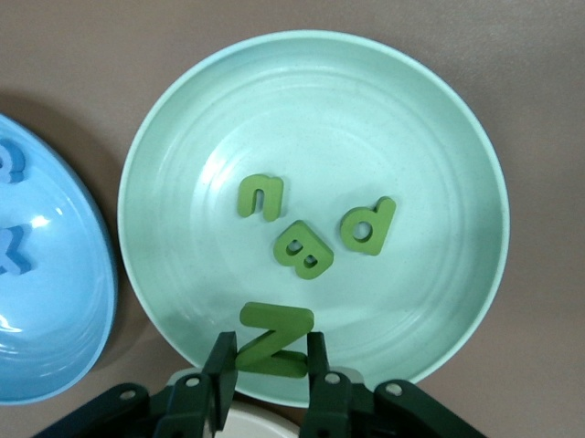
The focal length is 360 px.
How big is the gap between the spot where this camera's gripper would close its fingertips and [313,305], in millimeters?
54

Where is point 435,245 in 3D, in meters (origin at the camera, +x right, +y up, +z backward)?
(0.076, -0.014, -0.191)

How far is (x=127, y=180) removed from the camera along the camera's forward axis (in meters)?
0.183

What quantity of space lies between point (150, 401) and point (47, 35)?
0.206 meters

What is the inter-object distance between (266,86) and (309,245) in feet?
0.287

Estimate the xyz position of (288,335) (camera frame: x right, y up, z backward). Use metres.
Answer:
(-0.002, -0.046, -0.142)

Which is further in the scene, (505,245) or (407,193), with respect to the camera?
(407,193)

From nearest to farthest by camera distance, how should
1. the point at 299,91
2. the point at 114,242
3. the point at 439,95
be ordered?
the point at 439,95 → the point at 299,91 → the point at 114,242

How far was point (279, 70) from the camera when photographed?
174 mm

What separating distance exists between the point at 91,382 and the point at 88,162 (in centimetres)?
16.2

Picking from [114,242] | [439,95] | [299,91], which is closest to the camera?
[439,95]

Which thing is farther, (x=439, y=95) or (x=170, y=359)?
(x=170, y=359)

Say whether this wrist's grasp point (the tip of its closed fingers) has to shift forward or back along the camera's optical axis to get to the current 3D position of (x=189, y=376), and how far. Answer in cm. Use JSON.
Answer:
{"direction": "back", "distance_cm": 4.6}

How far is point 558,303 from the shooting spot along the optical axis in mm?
198

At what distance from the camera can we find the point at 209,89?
176mm

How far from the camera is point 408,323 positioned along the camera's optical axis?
0.656ft

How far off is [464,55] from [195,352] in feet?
0.717

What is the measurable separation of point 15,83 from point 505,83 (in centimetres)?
27.2

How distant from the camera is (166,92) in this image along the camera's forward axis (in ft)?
0.554

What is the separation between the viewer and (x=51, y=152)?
189mm

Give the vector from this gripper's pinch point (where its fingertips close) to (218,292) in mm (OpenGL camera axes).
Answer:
(-36, 15, -54)

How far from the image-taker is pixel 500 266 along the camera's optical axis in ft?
0.554

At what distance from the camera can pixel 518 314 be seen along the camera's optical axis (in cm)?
20.2

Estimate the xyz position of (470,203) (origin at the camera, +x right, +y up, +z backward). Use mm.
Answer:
(88, 9, -176)

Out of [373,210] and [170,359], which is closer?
[373,210]

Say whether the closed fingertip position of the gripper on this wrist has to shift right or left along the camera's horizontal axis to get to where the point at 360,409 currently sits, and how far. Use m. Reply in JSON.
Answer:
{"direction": "right", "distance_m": 0.031}

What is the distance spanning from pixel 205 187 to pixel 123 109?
6.6cm
